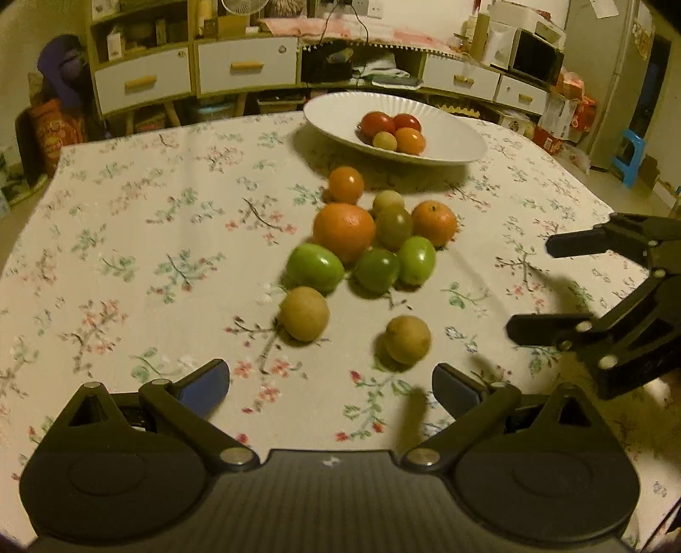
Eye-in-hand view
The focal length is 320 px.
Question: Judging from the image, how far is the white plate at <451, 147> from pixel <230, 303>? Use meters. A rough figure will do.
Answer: approx 0.30 m

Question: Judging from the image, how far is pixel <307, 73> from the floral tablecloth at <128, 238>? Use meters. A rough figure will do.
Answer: approx 1.09 m

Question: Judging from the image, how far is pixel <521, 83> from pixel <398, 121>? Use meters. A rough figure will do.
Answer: approx 1.55 m

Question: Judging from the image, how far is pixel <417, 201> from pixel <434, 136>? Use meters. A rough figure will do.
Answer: approx 0.15 m

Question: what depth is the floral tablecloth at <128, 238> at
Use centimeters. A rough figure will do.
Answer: Depth: 21 cm.

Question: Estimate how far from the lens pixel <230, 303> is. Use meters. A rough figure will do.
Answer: Roughly 0.18 m.

